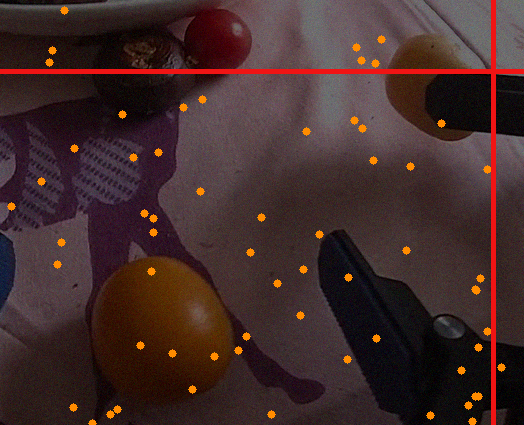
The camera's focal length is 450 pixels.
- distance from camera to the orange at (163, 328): 10.2 centimeters
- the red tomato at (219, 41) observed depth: 17.1 centimeters
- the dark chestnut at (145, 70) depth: 15.6 centimeters
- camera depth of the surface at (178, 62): 16.4 centimeters
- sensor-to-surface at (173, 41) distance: 16.9 centimeters
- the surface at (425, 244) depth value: 16.0 centimeters
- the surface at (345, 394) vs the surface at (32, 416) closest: The surface at (32, 416)
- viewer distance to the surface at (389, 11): 23.7 centimeters
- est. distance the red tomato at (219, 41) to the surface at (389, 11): 12.5 centimeters
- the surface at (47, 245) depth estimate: 13.5 centimeters
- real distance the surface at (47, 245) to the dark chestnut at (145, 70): 7.4 centimeters
